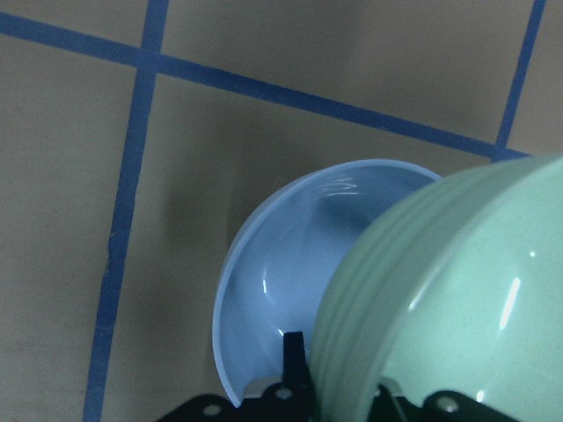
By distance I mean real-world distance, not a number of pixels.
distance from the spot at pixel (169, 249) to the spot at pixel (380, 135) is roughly 15 centimeters
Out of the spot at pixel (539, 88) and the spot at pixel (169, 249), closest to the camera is the spot at pixel (169, 249).
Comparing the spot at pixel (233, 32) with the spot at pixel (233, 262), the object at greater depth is the spot at pixel (233, 32).
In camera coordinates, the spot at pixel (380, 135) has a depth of 26 centimeters.
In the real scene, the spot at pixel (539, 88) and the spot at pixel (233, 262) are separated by 26 centimeters, point to point.
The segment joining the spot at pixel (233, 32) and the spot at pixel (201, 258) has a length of 13 centimeters.
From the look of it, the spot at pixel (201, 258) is 24 centimeters from the camera.
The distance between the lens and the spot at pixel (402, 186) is 21 centimeters.
